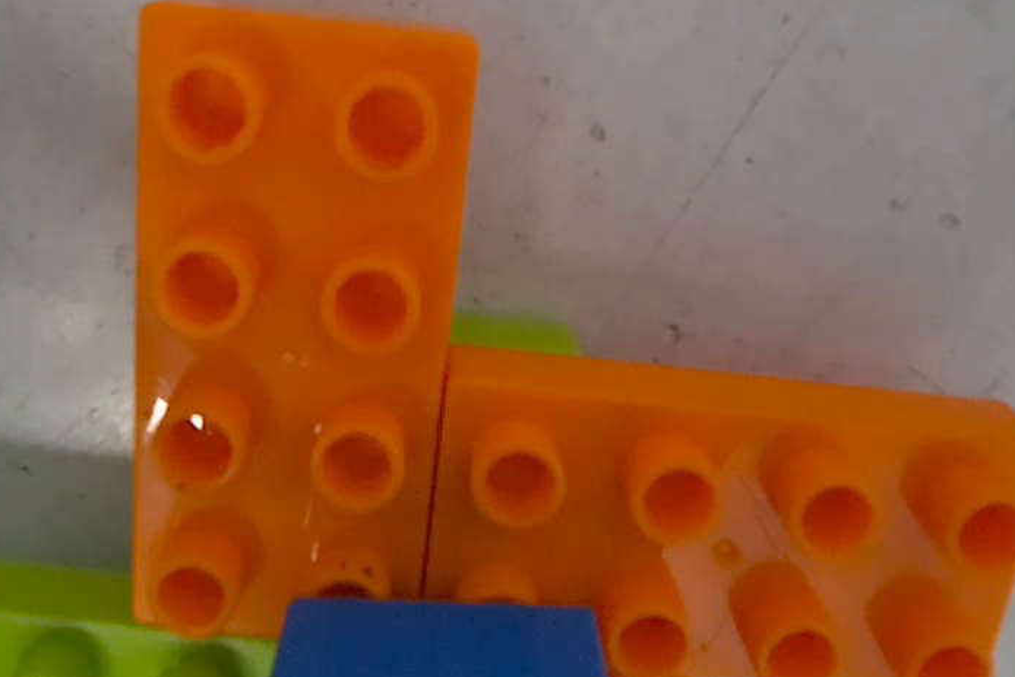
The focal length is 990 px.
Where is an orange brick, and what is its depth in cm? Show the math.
Position in the image: (302, 287)
Edges: (268, 634), (310, 17)
Size in pixels = sqrt((310 - 268)^2 + (634 - 17)^2) = 618 px
True size ≈ 6.1 cm
Distance from the camera = focal length * true size / size in pixels = 990 * 6.1 / 618 = 9.8 cm
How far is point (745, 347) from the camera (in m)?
0.120
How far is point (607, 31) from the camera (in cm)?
10.9
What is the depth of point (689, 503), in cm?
10.2
